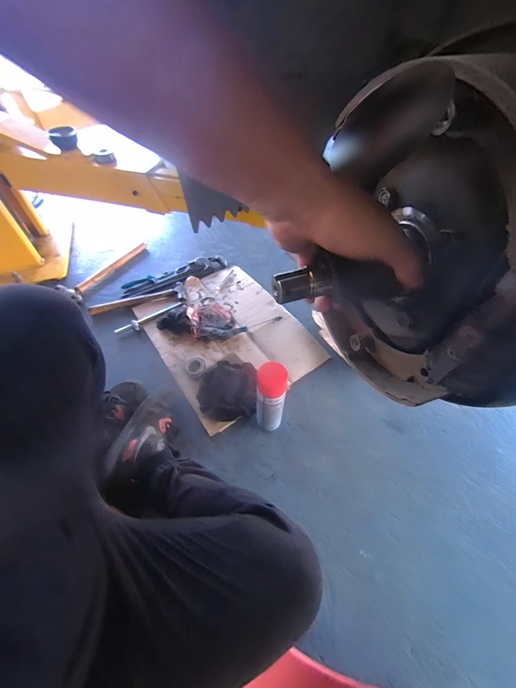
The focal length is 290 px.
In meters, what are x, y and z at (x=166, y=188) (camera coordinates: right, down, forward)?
(-0.233, -0.397, 0.728)

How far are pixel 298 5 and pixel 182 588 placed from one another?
2.938 ft

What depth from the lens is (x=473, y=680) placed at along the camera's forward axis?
0.495 meters

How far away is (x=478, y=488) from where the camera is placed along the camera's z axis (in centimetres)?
67.1

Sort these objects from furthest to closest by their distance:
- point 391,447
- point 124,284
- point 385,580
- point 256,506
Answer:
point 124,284, point 391,447, point 385,580, point 256,506

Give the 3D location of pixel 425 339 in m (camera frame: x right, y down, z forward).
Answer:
(0.162, -0.004, 0.276)

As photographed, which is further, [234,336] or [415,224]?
[234,336]

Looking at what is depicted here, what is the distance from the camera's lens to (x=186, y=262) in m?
1.154

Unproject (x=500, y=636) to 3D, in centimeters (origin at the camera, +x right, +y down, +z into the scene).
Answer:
(45.1, 54.4, 53.0)

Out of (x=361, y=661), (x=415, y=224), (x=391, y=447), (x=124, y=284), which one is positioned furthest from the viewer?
(x=124, y=284)

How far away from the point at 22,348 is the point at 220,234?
1.050 meters

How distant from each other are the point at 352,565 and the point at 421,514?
0.651 ft

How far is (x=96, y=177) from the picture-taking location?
0.768m

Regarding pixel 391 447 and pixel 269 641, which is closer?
pixel 269 641

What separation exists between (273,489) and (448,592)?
0.389 metres

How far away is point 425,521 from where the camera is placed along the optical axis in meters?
0.634

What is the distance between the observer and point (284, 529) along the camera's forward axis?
42.8cm

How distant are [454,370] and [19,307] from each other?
1.671 ft

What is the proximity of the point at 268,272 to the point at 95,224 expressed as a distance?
1149 millimetres

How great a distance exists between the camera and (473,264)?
218 millimetres

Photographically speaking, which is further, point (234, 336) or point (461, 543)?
point (234, 336)

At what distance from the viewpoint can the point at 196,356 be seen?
88.1cm

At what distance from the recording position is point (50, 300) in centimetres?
40.5
